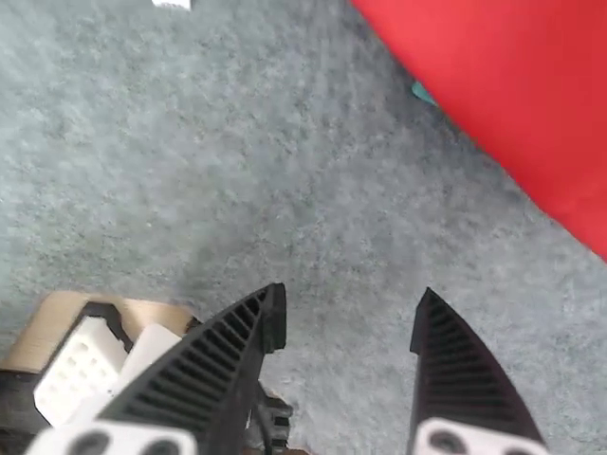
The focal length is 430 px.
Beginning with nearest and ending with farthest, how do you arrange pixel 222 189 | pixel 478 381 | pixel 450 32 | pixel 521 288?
pixel 478 381, pixel 450 32, pixel 222 189, pixel 521 288

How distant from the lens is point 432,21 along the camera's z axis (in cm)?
13.4

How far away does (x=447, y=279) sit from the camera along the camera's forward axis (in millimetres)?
212

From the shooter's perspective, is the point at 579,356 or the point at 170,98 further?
the point at 579,356

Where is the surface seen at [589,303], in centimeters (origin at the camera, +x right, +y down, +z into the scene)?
(14.2, 3.9, 22.0)

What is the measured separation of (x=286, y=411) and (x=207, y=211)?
12.5 cm

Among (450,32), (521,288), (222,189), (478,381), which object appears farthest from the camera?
(521,288)

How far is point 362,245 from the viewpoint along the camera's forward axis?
20.5 cm

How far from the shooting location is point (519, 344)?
229 mm

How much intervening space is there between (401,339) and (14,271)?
0.196 m

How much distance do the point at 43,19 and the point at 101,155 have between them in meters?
0.056

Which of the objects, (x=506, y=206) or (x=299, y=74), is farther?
(x=506, y=206)

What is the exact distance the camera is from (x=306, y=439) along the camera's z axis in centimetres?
25.3

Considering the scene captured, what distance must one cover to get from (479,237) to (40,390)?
0.764 feet

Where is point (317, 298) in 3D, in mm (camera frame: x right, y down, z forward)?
(2, 35, 216)

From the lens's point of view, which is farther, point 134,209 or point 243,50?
point 134,209

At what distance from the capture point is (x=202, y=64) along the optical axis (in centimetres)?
17.4

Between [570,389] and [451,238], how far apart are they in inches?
4.83

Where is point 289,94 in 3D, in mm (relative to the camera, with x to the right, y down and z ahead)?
(-10, -56, 179)

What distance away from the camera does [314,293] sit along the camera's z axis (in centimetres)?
21.5

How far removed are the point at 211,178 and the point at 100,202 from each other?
5.3 cm

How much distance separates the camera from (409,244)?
0.205 m

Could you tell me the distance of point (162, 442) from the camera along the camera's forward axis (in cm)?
7.0
